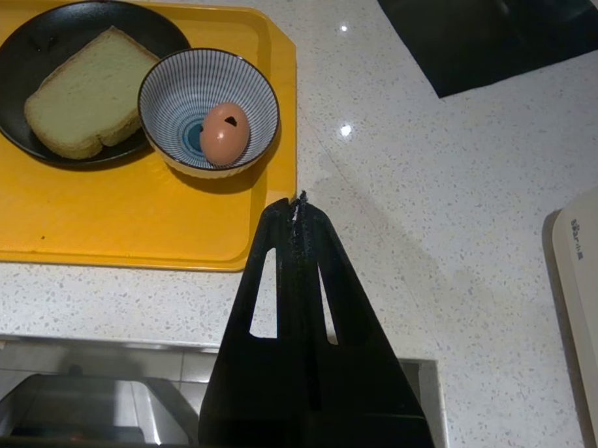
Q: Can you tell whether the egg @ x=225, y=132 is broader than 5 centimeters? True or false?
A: false
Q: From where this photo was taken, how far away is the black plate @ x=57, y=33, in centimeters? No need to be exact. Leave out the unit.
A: 43
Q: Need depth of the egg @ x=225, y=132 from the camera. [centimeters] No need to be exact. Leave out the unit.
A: 34
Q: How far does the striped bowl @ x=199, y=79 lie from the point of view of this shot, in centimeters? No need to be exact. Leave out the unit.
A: 37
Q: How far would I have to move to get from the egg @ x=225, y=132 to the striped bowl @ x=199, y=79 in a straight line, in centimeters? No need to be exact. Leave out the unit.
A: 6
